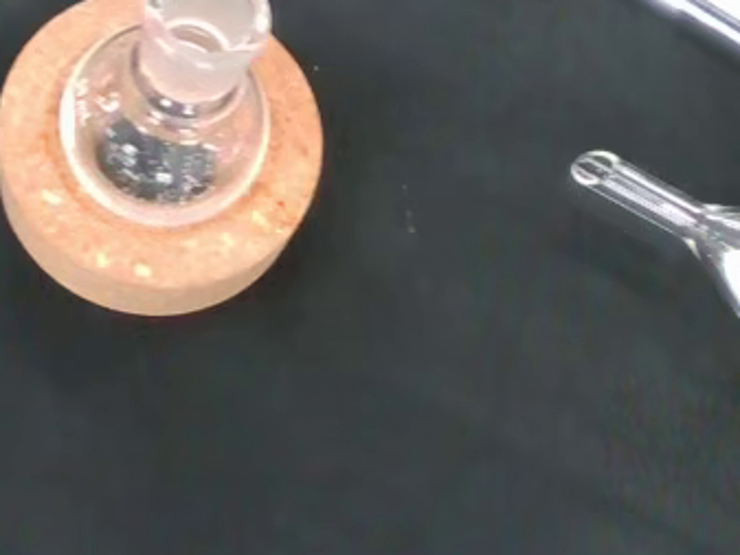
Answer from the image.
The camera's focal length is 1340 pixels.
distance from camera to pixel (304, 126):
33 cm
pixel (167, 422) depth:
33 cm
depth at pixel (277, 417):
34 cm
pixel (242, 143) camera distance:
32 cm
